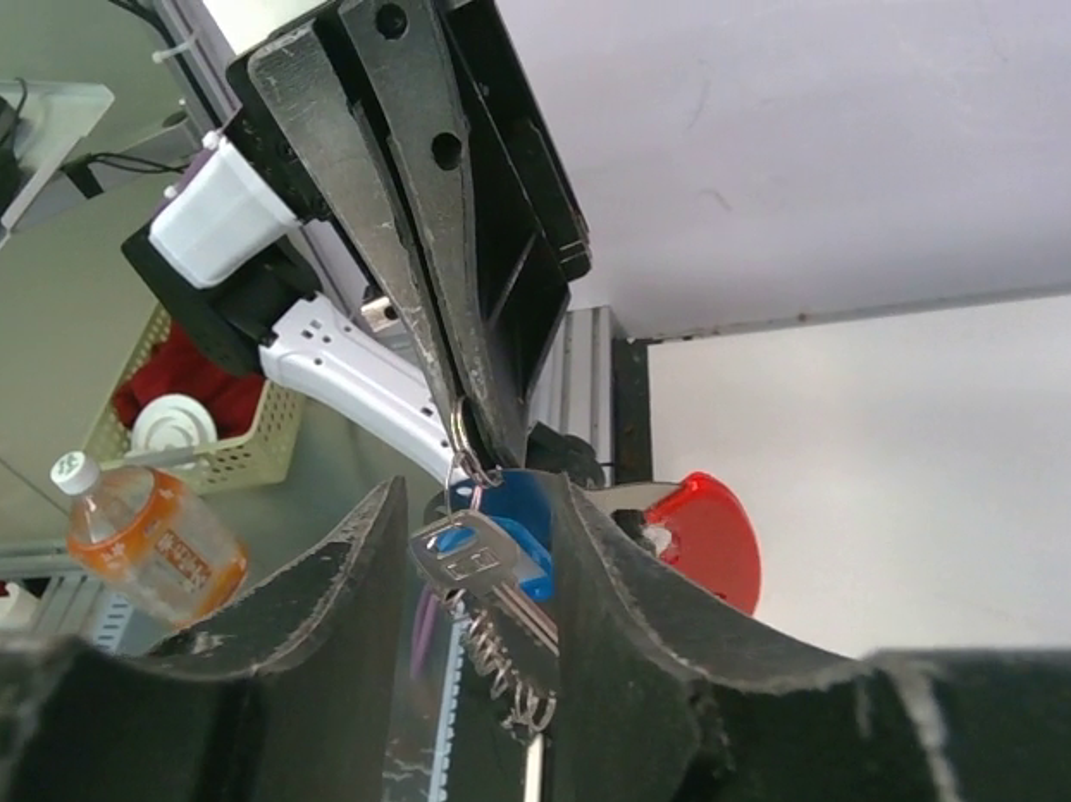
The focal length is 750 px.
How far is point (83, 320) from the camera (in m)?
1.171
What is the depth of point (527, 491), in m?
0.179
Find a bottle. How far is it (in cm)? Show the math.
Location: (152, 541)
Endpoints: (105, 580), (181, 482)
Apparent span = √((181 - 105)² + (580 - 482)²) = 124 px
Physical span ≈ 9.4 cm
Distance from the camera = focal length × physical span / apparent span = 750 × 9.4 / 124 = 56.9 cm
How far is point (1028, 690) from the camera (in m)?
0.032
